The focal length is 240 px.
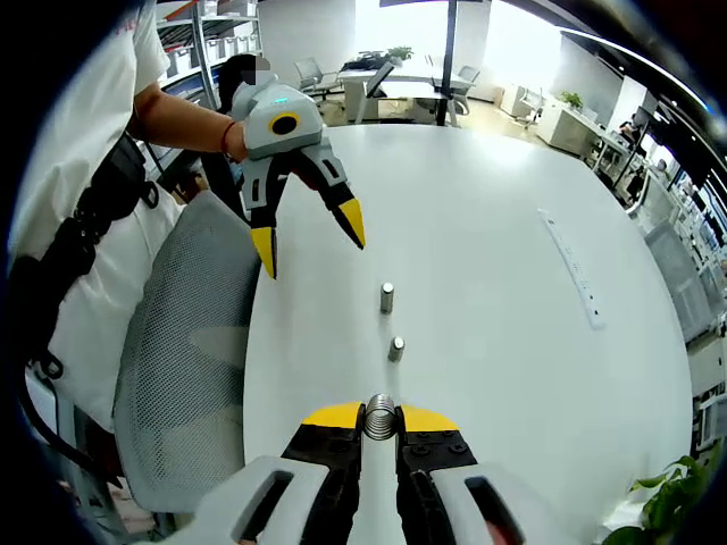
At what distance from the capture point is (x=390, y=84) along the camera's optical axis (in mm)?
721

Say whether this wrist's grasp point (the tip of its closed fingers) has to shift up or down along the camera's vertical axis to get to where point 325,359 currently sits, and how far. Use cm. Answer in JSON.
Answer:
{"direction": "down", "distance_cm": 2.5}

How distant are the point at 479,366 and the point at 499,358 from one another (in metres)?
0.032

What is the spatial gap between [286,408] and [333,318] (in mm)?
134

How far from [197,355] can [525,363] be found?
44.7 cm

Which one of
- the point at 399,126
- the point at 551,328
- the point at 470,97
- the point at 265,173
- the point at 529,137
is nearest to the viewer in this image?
the point at 265,173

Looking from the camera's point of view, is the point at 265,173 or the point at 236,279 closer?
the point at 265,173

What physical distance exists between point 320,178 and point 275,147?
59 mm

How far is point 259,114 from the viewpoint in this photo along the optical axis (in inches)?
5.82

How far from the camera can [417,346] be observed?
0.977 feet

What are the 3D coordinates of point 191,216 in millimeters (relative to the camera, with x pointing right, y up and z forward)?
(-267, 108, 267)

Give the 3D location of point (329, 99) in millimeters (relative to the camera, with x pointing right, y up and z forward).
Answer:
(-684, 3011, 2879)

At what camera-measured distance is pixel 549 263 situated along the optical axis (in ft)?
1.195

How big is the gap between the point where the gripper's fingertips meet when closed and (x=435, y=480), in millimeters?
77

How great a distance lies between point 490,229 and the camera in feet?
1.317

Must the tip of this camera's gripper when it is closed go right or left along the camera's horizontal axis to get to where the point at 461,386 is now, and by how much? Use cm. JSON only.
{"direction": "right", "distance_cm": 10.6}

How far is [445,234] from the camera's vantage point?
0.393 metres

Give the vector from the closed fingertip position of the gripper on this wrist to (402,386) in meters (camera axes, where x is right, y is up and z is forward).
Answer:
(0.031, -0.054, 0.147)

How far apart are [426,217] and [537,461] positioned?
437 mm

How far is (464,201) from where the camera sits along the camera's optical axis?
1.444ft

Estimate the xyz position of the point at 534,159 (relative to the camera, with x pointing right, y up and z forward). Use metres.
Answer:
(0.535, 0.435, 0.582)

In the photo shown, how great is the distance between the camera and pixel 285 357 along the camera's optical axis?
29.0cm

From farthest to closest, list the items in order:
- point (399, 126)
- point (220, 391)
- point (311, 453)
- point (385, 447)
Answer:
point (399, 126) → point (220, 391) → point (385, 447) → point (311, 453)

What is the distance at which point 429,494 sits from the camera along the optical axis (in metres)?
0.046

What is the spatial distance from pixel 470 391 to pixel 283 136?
1.149 feet

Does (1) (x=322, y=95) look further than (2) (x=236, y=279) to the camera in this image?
Yes

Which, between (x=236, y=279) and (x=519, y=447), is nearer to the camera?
(x=519, y=447)
